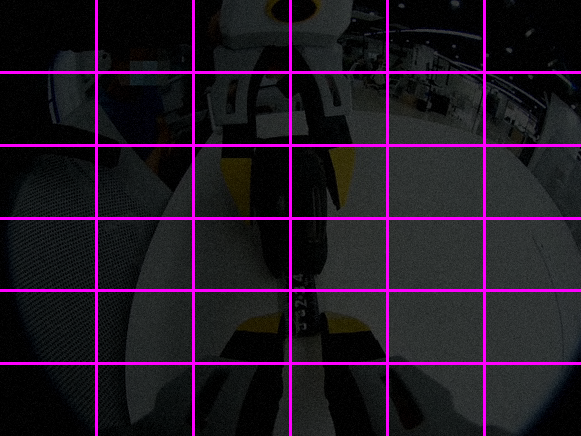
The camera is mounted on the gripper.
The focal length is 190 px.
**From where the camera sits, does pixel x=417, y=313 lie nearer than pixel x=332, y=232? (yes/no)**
yes

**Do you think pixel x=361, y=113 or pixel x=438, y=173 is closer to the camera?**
pixel x=438, y=173

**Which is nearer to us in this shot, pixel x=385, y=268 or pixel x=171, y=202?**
pixel x=385, y=268

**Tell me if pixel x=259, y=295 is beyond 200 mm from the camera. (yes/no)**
no

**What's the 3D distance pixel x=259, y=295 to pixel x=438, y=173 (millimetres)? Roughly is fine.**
300 mm

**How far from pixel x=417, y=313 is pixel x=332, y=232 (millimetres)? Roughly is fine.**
104 mm

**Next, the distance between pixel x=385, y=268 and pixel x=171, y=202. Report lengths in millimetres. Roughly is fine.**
262 mm

